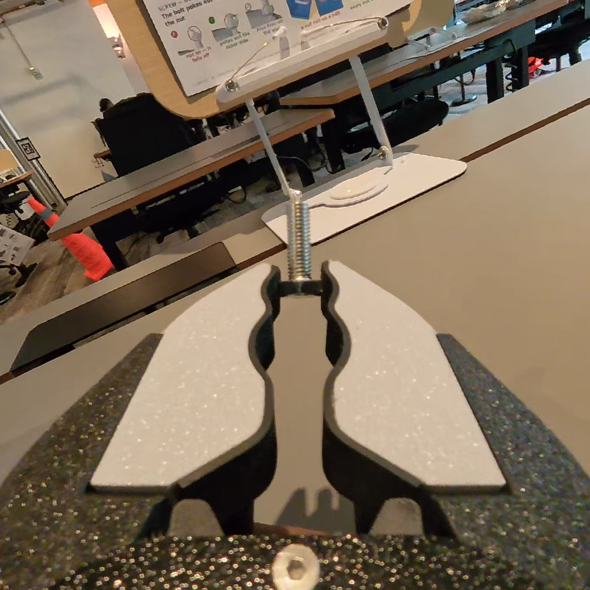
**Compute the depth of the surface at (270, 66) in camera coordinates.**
17.0 inches

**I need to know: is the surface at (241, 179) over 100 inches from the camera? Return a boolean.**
false

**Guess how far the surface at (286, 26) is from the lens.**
17.4 inches

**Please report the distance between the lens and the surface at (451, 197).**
15.7 inches

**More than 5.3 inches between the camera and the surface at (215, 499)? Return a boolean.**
false

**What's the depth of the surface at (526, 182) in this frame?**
14.6 inches

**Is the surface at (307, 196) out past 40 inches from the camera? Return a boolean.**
false

